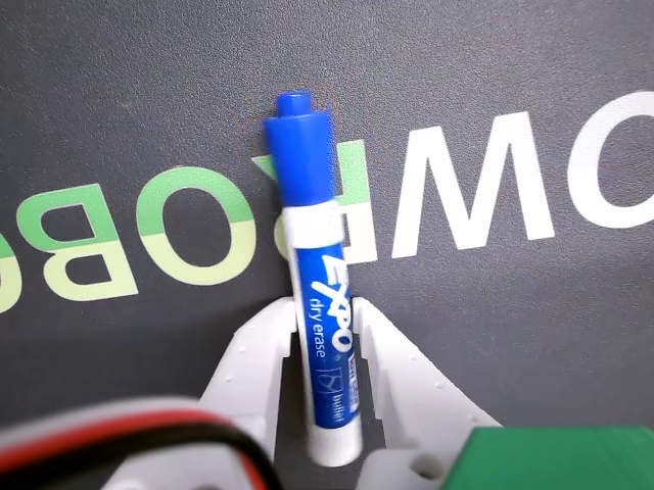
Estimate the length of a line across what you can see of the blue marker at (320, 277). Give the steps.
Real span ≈ 1.7 cm
Opposite edges: (292, 282), (348, 274)
Span in pixels = √((348 − 292)² + (282 − 274)²) = 57 px
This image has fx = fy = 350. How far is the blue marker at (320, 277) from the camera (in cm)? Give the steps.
Distance = focal length × real span ÷ span in pixels = 350 × 1.7 ÷ 57 = 10.4 cm
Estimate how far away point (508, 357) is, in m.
0.13
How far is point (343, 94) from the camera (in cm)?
10.0
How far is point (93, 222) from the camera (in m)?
0.12
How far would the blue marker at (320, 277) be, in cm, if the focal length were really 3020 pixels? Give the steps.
Distance = focal length × real span ÷ span in pixels = 3020 × 1.7 ÷ 57 = 90.1 cm
